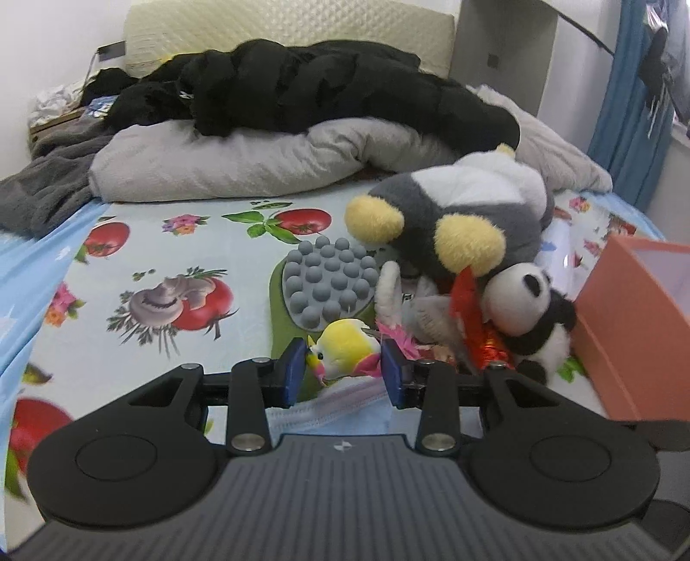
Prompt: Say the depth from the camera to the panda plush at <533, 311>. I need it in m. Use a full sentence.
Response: From the viewpoint of this photo, the panda plush at <533, 311> is 0.214 m away.

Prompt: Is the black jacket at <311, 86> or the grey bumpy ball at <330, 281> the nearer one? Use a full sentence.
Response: From the camera's viewpoint, the closer of the black jacket at <311, 86> and the grey bumpy ball at <330, 281> is the grey bumpy ball.

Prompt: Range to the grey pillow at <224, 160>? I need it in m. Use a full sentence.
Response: The grey pillow at <224, 160> is at a depth of 0.423 m.

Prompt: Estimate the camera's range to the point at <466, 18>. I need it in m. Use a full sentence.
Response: The distance from the camera to the point at <466, 18> is 1.436 m.

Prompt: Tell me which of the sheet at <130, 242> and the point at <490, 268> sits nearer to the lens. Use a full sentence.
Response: Weighing the sheet at <130, 242> against the point at <490, 268> for camera distance, the nearer is the point at <490, 268>.

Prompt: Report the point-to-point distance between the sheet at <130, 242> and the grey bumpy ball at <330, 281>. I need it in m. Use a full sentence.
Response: The real-world distance between the sheet at <130, 242> and the grey bumpy ball at <330, 281> is approximately 0.251 m.

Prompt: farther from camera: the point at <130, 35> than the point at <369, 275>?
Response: Yes

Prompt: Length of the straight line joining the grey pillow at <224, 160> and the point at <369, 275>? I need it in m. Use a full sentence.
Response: Measured in 3D, the distance from the grey pillow at <224, 160> to the point at <369, 275> is 0.300 m.

